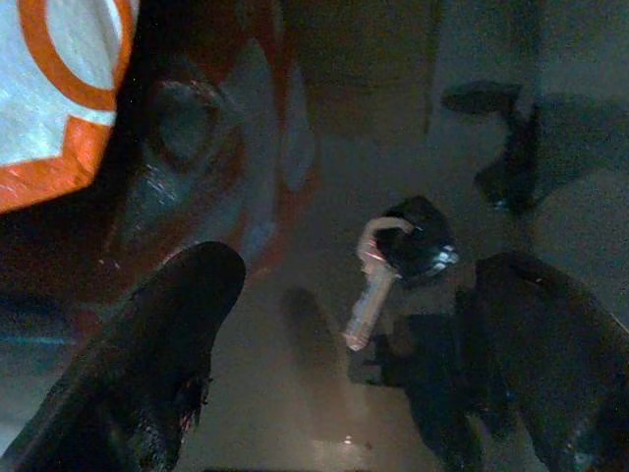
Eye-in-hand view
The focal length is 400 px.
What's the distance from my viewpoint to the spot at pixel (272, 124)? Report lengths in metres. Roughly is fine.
0.18 metres
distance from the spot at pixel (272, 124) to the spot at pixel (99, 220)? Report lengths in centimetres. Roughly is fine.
9 centimetres
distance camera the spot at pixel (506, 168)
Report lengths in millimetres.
147 millimetres
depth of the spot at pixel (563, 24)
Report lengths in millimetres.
150 millimetres
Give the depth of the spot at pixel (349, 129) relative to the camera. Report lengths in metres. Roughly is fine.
0.17 metres
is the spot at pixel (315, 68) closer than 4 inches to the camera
No
